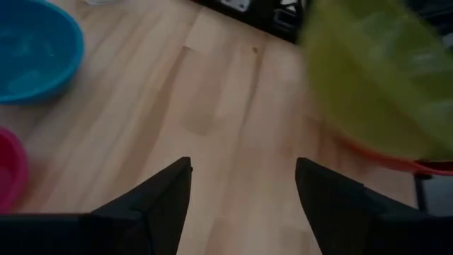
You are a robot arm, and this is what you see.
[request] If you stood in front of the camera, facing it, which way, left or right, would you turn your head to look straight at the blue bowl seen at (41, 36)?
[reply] Right.
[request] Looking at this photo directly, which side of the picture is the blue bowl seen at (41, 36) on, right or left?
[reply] Left.
